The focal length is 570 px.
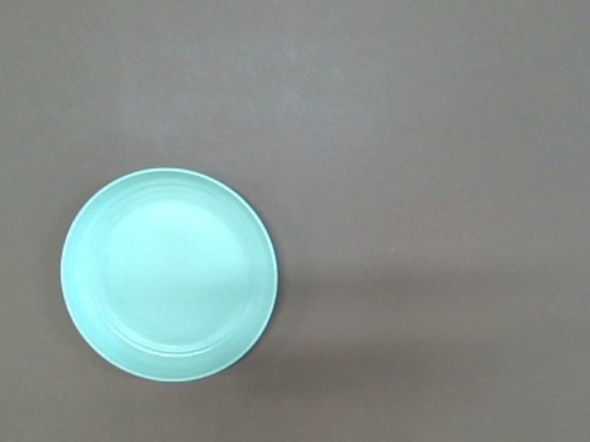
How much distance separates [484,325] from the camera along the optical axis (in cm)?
54.6

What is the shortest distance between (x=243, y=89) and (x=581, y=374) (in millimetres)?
423

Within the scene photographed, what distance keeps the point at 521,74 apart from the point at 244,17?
0.253 m

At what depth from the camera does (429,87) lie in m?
0.527

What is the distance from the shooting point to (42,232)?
0.539 m

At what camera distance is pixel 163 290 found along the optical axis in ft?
1.761

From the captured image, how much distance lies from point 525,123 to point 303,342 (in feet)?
0.944

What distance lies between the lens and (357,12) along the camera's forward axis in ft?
1.712

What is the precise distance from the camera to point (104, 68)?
1.724 feet

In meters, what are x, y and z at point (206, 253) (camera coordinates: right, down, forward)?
(-0.083, 0.031, 0.534)

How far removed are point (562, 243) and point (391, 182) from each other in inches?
6.76

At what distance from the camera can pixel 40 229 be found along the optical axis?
53.9 cm

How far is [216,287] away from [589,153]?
0.365 m

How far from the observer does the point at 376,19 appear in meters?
0.522

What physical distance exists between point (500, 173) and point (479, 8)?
14.7 centimetres

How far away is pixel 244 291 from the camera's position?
53.3cm

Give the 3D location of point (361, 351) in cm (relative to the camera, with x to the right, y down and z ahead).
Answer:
(6.4, 12.6, 54.8)

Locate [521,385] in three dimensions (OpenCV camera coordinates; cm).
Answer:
(22.1, 16.1, 55.1)
